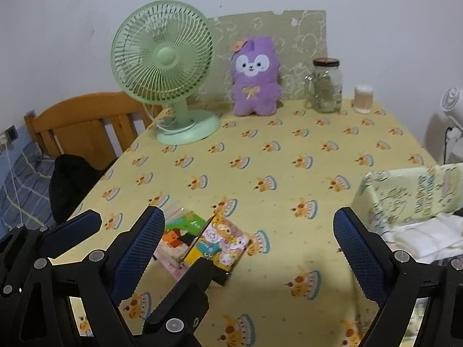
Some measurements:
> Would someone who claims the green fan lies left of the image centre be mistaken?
No.
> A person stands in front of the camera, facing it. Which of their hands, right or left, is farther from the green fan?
Left.
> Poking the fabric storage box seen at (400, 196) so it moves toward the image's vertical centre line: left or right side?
Right.
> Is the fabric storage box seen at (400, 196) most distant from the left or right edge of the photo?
Left.
